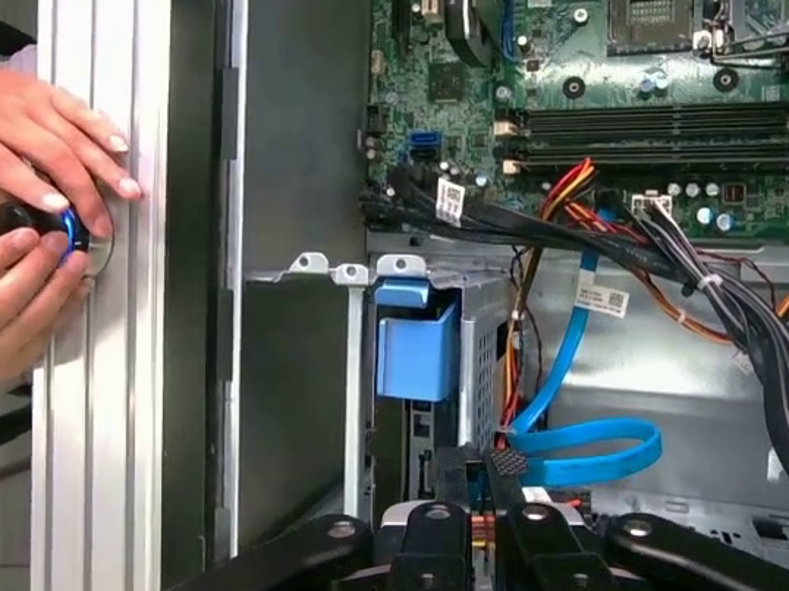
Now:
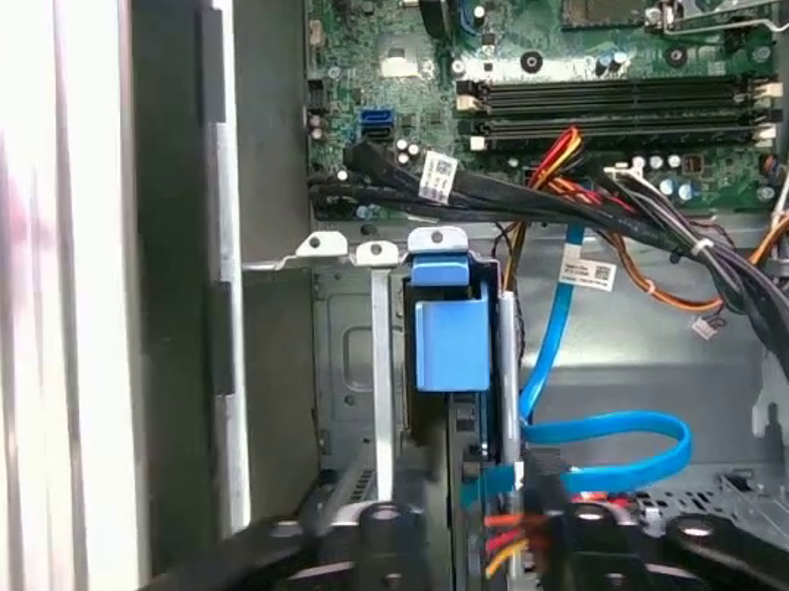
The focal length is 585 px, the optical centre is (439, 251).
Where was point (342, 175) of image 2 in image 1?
[390, 192]
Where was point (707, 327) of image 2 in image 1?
[747, 362]
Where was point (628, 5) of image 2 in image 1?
[676, 29]
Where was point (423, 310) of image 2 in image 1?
[385, 326]
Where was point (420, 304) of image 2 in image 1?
[383, 320]
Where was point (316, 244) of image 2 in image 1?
[304, 262]
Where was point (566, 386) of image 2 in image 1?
[596, 406]
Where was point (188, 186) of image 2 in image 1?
[203, 211]
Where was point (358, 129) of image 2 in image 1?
[408, 150]
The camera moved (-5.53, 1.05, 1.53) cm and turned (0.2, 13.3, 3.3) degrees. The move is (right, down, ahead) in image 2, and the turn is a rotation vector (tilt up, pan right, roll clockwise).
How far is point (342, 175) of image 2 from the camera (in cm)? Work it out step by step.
In image 1: (390, 192)
Lens distortion: small
With the camera's turn undone = (390, 192) rotated by (-0.2, -13.3, -3.3) degrees = (245, 198)
Parallax in x = 245 - 342 = -97 px
Pixels from centre = 245 - 439 = -194 px
Depth = (focal length × move right - pixels from centre × move ahead) / parallax = (585 × (-5.53) - (-194) × 1.53) / (-97) = (-3235.05 - (-296.82)) / (-97) = -2938.23 / (-97) = 30.3 cm
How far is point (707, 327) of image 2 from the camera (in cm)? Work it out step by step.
In image 1: (747, 362)
Lens distortion: small
With the camera's turn undone = (747, 362) rotated by (-0.2, -13.3, -3.3) degrees = (595, 342)
Parallax in x = 595 - 707 = -112 px
Pixels from centre = 595 - 439 = 156 px
Depth = (focal length × move right - pixels from centre × move ahead) / parallax = (585 × (-5.53) - 156 × 1.53) / (-112) = (-3235.05 - 238.68) / (-112) = -3473.73 / (-112) = 31.0 cm
